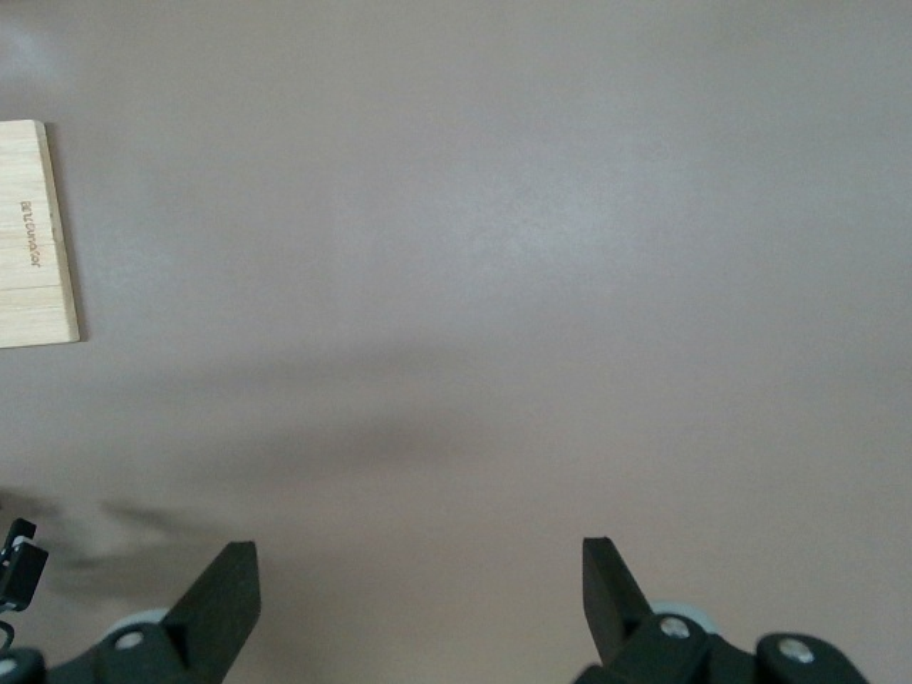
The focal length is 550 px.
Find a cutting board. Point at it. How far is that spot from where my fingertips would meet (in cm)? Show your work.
Where the fingertips would meet: at (423, 545), depth ≈ 16.4 cm
Cutting board: at (36, 235), depth ≈ 58.5 cm
Ahead = object depth − fingertip depth = 58.5 − 16.4 = 42.1 cm
Right of the fingertips ≈ -44.3 cm
Down from the fingertips ≈ -17.6 cm
Total distance = √(ahead² + right² + down²) = √(42.1² + (-44.3)² + (-17.6)²) = 63.6 cm
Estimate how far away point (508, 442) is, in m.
0.636
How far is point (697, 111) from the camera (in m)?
0.591
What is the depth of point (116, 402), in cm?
62.7
